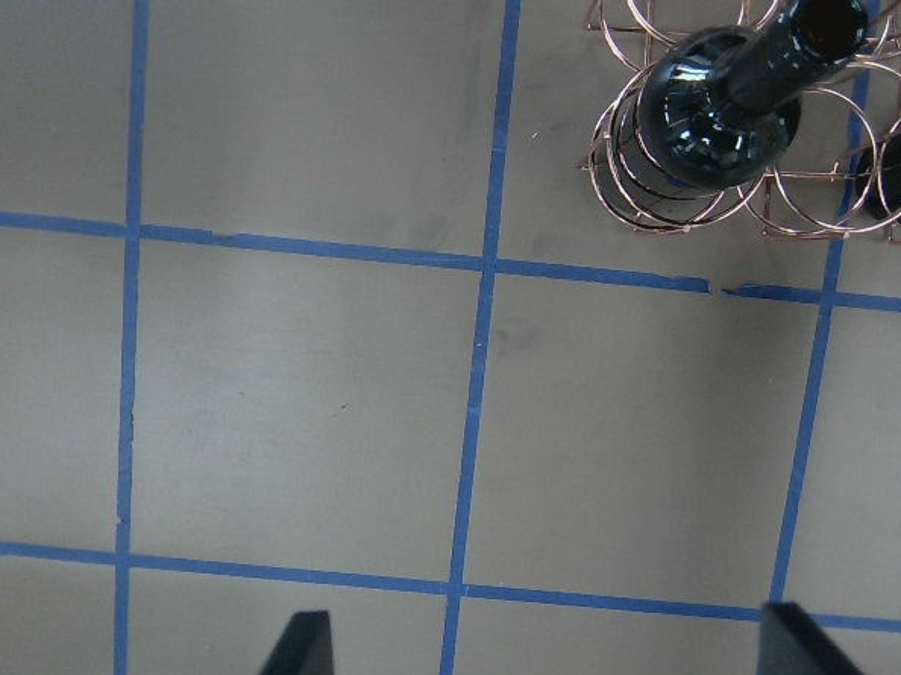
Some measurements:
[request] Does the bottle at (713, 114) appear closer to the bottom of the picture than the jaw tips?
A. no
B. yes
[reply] A.
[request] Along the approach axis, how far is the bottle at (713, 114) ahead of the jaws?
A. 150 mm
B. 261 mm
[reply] A.
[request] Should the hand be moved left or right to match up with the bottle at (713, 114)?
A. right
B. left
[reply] A.
